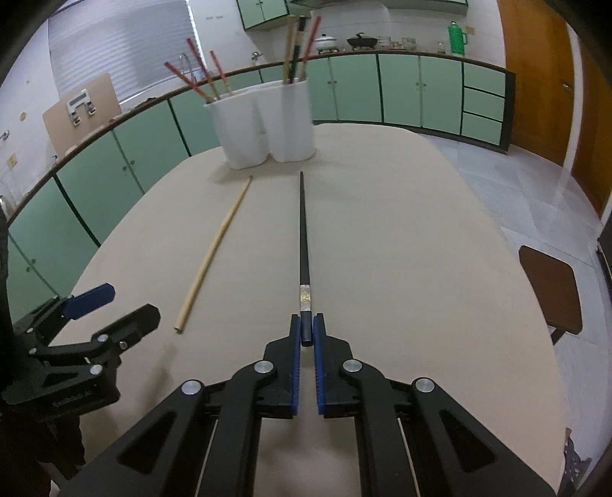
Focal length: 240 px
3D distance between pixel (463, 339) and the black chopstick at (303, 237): 0.141 m.
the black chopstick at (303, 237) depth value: 0.190 m.
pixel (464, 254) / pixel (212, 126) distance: 1.795 m.
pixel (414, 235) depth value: 0.182 m.
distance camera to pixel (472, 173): 1.139 m.
